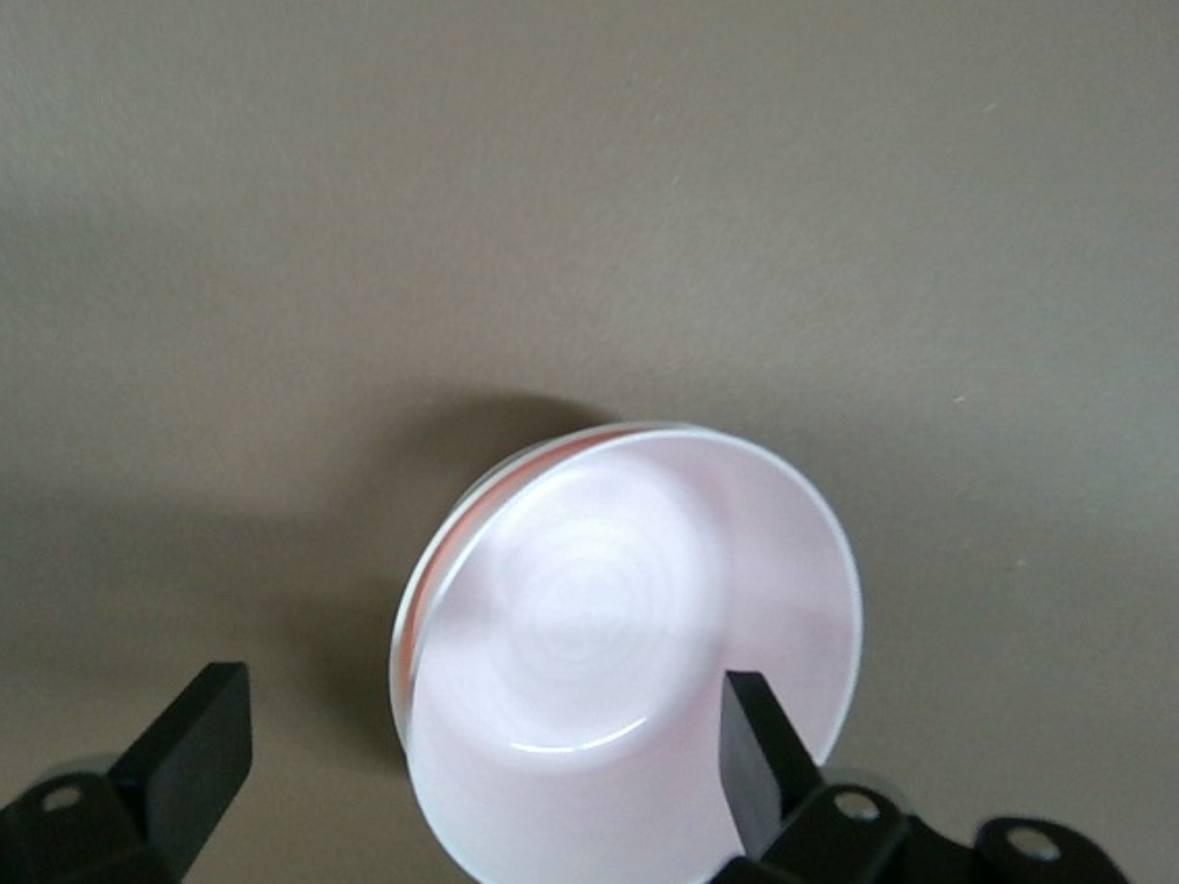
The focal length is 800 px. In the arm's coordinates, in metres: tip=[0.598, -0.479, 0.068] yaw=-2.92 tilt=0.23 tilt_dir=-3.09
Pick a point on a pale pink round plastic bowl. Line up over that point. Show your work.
Pale pink round plastic bowl: at (634, 560)
Where the gripper would land: (454, 621)
Gap right in the picture ≈ 0.051 m
Gap up in the picture ≈ 0.013 m
Picture right, in the arm's axes = (cos(yaw), sin(yaw)) = (cos(-2.92), sin(-2.92)) = (-0.976, -0.220)
Picture up, in the arm's axes = (-sin(yaw), cos(yaw)) = (0.220, -0.976)
Move = gap right × picture right + gap up × picture up = 0.051 × (-0.976, -0.220) + 0.013 × (0.220, -0.976) = (-0.047, -0.024) m
Goal = tip + move = (0.598, -0.479) + (-0.047, -0.024) = (0.551, -0.503) m
Length of the move = √((-0.047)² + (-0.024)²) = 0.053 m
Lined up already (within 0.02 m)? 0.053 ≥ 0.02, so no
